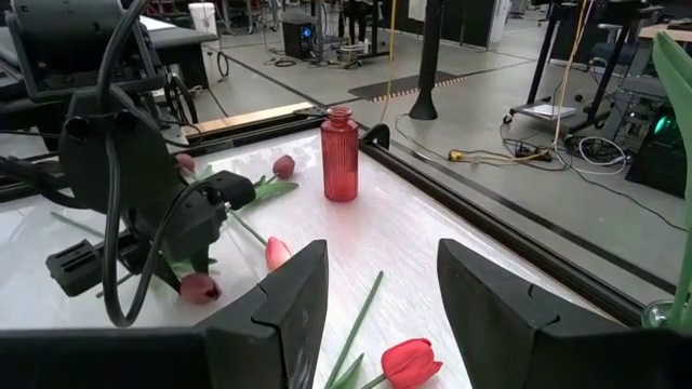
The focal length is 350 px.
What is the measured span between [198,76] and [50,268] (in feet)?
12.97

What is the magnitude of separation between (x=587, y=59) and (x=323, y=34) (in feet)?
10.78

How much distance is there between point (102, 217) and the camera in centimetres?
49.0

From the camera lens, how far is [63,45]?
0.761ft

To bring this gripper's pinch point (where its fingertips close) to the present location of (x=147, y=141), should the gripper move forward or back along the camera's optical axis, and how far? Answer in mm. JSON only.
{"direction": "forward", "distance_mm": 111}

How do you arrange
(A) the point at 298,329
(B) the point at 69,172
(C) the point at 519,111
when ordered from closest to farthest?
(A) the point at 298,329 → (B) the point at 69,172 → (C) the point at 519,111

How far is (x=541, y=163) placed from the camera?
2471mm

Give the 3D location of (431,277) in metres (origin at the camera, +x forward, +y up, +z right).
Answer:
(0.396, -0.091, 0.092)

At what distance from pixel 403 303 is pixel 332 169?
0.718 ft

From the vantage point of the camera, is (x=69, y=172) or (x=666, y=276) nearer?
(x=69, y=172)

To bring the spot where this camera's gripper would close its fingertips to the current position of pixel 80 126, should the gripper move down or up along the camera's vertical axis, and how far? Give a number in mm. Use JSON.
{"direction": "up", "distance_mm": 59}

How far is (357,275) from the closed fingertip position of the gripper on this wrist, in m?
0.30

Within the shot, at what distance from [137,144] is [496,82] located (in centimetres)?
449.0

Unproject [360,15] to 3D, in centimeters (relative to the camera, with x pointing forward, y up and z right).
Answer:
(477.1, 248.3, 13.8)

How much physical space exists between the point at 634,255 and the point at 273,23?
5.99m

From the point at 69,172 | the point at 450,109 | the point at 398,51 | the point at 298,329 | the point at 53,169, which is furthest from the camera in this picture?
the point at 398,51

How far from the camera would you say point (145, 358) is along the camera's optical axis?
1.36 inches

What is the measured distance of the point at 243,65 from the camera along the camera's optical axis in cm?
486.7

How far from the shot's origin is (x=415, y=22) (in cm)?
575.8

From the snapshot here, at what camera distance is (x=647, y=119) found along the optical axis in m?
2.39

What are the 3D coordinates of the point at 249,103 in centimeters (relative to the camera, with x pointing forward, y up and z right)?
(352.9, 94.6, -102.4)

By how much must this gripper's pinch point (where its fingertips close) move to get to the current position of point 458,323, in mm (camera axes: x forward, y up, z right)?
(-21, -14, 17)

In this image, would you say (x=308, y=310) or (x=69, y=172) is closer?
(x=308, y=310)

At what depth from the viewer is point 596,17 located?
2.35m

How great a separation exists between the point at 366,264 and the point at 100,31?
1.064 ft

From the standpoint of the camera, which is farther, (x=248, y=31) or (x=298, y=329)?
(x=248, y=31)

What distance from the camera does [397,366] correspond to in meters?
0.28
